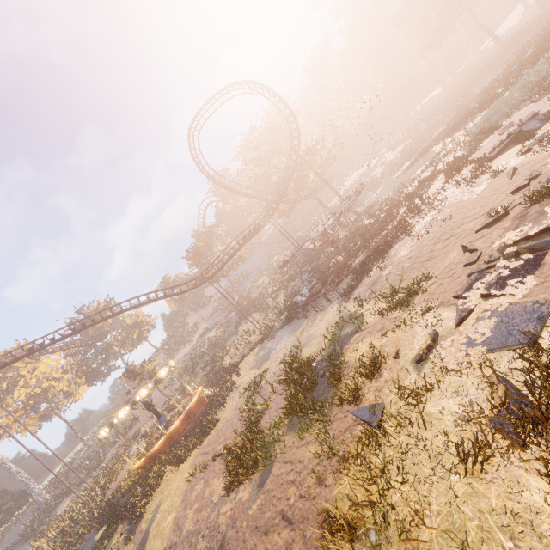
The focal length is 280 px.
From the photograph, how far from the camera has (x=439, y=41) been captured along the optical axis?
169 feet

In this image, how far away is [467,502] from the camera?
389 cm

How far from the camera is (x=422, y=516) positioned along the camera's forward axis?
14.0 feet

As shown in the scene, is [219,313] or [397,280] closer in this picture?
[397,280]

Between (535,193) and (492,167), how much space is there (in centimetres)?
672

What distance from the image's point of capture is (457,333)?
7.52 metres

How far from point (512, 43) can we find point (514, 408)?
223ft

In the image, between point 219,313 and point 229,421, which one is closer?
point 229,421

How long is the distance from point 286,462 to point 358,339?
16.9 feet

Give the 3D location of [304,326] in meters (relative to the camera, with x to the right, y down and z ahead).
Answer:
(2.13, 3.68, 19.78)

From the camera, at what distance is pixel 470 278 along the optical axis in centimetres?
879

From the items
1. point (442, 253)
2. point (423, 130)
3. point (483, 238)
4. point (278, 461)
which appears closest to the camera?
point (278, 461)

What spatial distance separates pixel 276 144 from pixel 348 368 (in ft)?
121

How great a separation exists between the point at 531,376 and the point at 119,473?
110 ft

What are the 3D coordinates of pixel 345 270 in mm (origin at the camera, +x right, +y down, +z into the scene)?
(5603, -374, 21734)

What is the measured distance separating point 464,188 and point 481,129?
10822 millimetres

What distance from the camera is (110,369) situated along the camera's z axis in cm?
5322

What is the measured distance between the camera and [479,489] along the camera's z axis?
12.8 feet

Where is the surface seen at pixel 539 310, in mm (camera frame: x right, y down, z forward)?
(5856, 790, 6094)

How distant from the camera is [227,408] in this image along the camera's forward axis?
61.1 ft

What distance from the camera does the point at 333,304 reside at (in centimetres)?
1839

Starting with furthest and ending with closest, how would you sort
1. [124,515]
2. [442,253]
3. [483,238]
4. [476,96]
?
[476,96] > [124,515] > [442,253] > [483,238]

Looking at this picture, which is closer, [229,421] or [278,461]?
[278,461]
